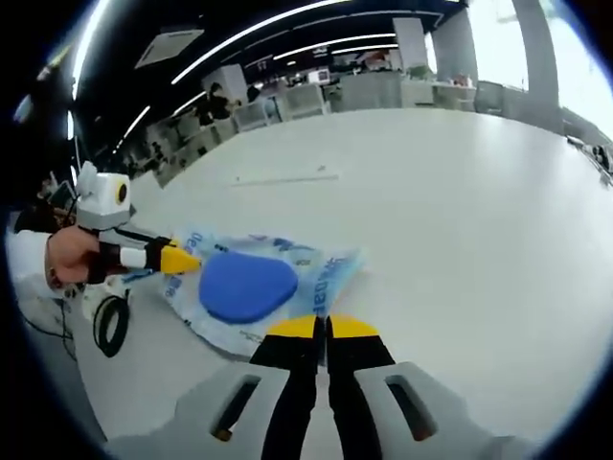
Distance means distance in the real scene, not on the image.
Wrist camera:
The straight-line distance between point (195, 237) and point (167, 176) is 16.5ft.
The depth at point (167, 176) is 12.3ft.
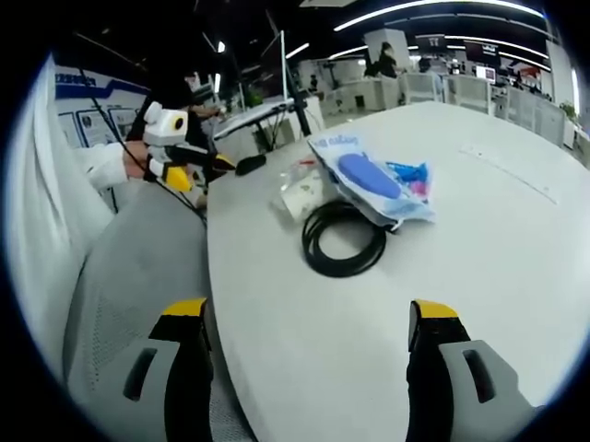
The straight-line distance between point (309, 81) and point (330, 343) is 18.1ft.
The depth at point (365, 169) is 0.9ft.
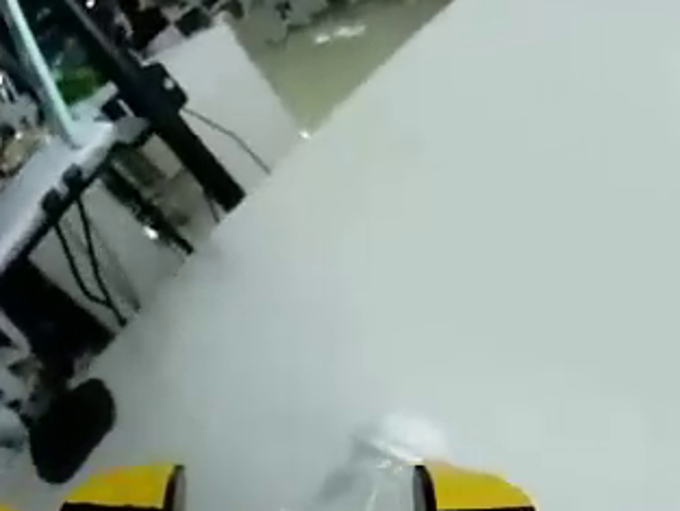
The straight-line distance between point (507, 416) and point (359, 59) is 9.5ft.
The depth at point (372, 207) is 1.1ft.
